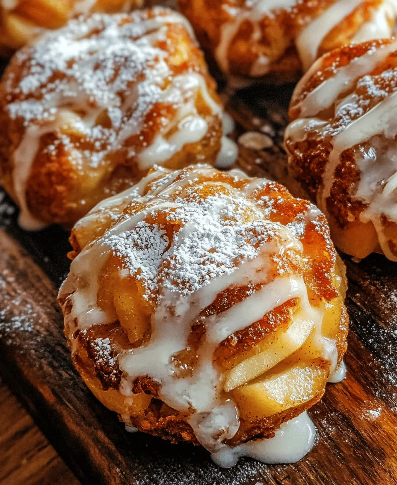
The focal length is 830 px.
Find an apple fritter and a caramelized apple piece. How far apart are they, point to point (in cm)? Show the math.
Apple fritter: at (206, 307), depth: about 23.0 cm
Caramelized apple piece: at (280, 391), depth: about 22.9 cm
Gap across the image: about 3.1 cm
Depth gap = 23.0 - 22.9 = 0.1 cm
Distance = sqrt(gap across the image^2 + depth gap^2) = sqrt(3.1^2 + 0.1^2) = 3.1 cm
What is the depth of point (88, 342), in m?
0.239
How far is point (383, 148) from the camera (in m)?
0.256
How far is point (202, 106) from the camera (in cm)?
30.8
